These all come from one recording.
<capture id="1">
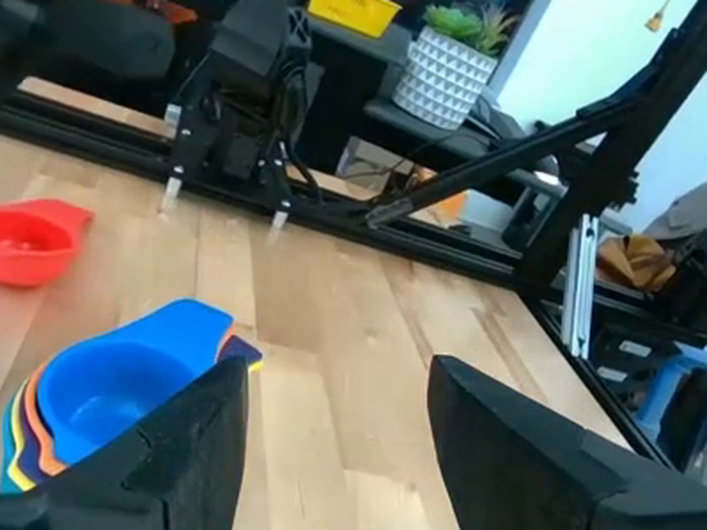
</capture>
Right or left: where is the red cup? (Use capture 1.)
left
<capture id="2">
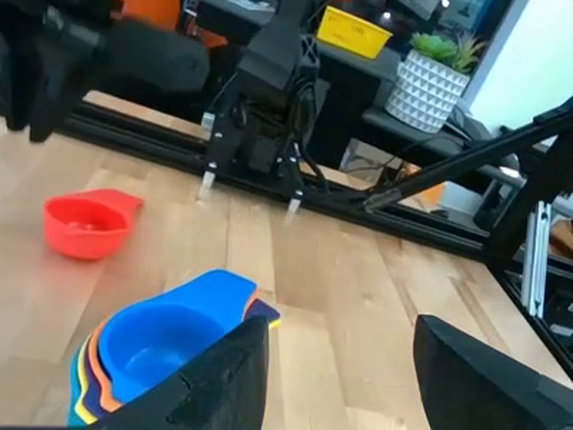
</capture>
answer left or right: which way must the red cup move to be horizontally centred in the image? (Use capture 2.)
right
